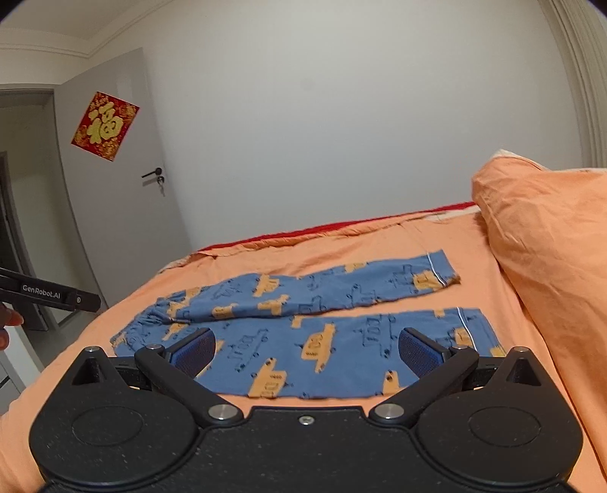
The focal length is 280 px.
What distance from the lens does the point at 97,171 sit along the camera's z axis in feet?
5.260

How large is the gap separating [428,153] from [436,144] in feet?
0.270

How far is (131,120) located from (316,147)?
4.630ft

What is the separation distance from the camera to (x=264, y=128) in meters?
1.652

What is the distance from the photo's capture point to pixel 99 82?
1.399 meters

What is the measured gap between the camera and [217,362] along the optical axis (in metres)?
0.381

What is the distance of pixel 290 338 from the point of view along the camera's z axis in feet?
1.338

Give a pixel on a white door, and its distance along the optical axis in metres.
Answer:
(114, 212), 1.715 metres

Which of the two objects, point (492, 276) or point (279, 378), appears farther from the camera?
point (492, 276)

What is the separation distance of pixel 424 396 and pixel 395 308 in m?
0.380

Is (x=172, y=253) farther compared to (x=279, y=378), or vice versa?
(x=172, y=253)

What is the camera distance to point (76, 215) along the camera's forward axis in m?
1.617

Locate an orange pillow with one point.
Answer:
[546,243]

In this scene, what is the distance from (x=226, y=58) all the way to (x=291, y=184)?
1.030 meters

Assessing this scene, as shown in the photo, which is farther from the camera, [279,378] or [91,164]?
[91,164]

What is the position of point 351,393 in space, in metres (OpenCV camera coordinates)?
(0.047, 0.145, 0.284)

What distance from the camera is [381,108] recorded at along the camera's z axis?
4.967 feet

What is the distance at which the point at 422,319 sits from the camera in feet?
1.226

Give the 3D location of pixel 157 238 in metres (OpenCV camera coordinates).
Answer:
(-1.112, -0.168, 1.871)
